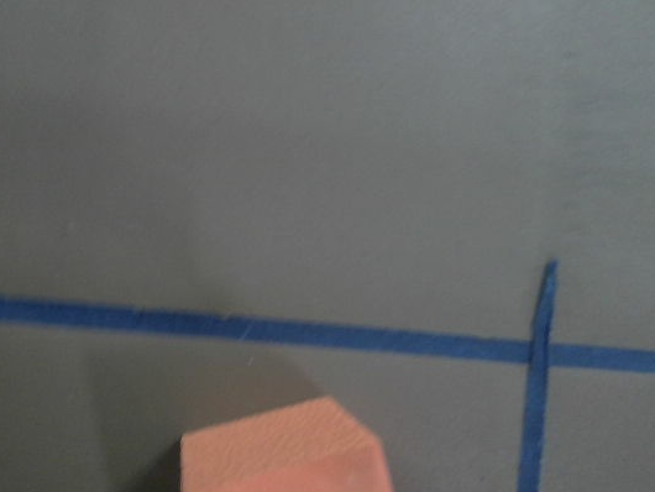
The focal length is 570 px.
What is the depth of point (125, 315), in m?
0.22
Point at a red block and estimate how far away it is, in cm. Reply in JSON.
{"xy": [298, 469], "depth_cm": 16.9}
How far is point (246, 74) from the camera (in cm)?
22.9
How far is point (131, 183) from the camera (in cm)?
22.2
